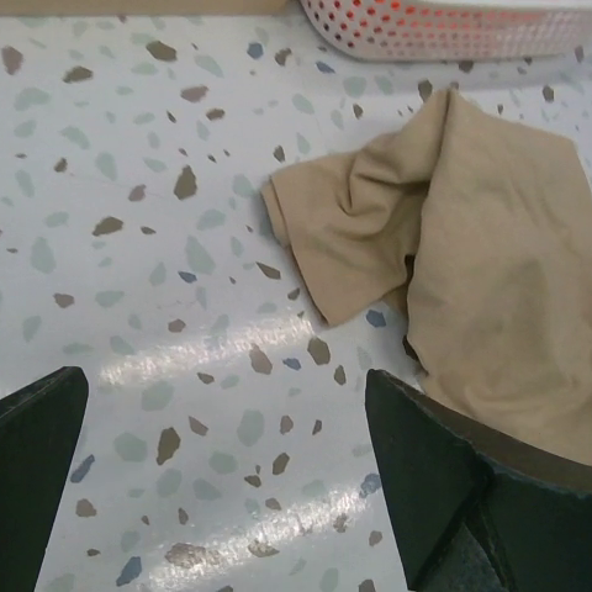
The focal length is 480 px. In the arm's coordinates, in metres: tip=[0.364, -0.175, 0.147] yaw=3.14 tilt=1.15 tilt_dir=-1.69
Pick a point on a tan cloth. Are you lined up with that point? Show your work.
Tan cloth: at (512, 299)
Spot straight below the gripper: (171, 410)
Gap right in the image ≈ 0.201 m
Gap up in the image ≈ 0.067 m
Image right, in the arm's axes = (cos(yaw), sin(yaw)) = (cos(3.14), sin(3.14)) = (-1.000, 0.002)
Image up, in the arm's axes = (-sin(yaw), cos(yaw)) = (-0.002, -1.000)
Move = gap right × image right + gap up × image up = 0.201 × (-1.000, 0.002) + 0.067 × (-0.002, -1.000) = (-0.201, -0.067) m
Goal = tip + move = (0.364, -0.175) + (-0.201, -0.067) = (0.163, -0.242) m
Distance to move = √((-0.201)² + (-0.067)²) = 0.212 m
Lined up (within 0.02 m)? 0.212 ≥ 0.02, so no
